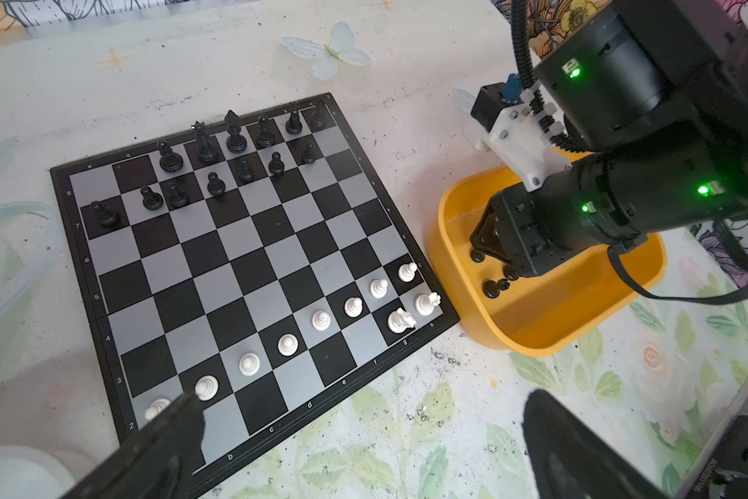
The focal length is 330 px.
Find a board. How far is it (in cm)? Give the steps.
Pixel: (233, 267)
Edge pixels: (151, 139), (313, 419)
Size in pixels = sqrt((313 - 151)**2 + (419 - 139)**2) = 323 px
Real size ~ 28.7 cm
Distance = focal length * real size / size in pixels = 330 * 28.7 / 323 = 29.3 cm
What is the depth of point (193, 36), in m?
0.415
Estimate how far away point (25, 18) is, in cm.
38.3
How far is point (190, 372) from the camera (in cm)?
25.9
